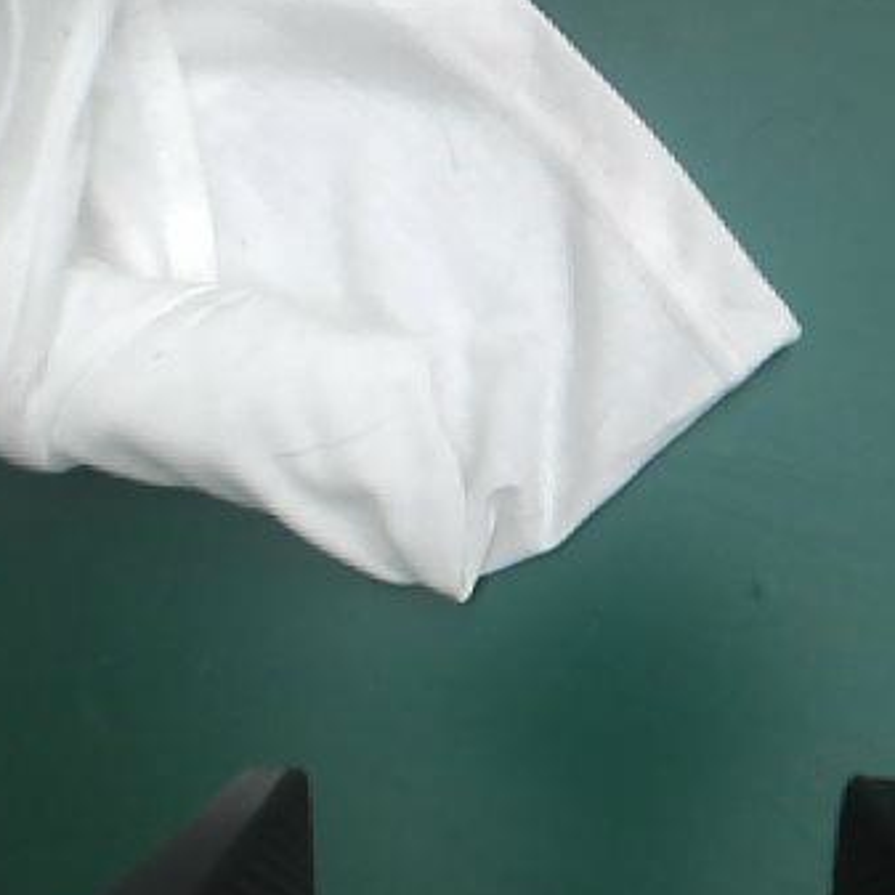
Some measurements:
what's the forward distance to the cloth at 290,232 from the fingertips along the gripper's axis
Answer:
Around 0.198 meters.
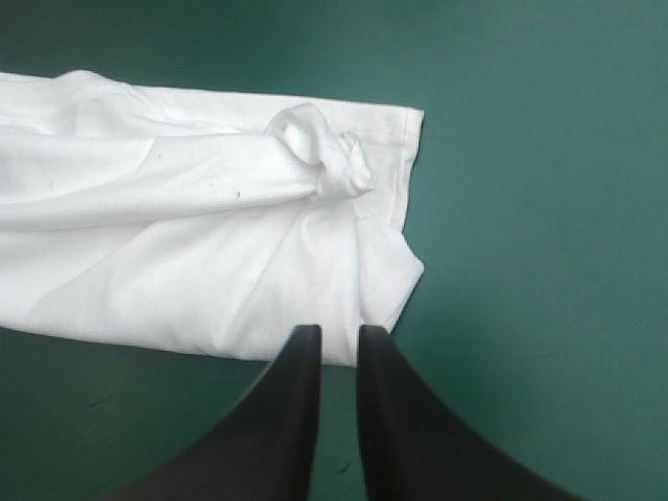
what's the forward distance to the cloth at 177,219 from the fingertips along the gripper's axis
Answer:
Around 0.172 meters.
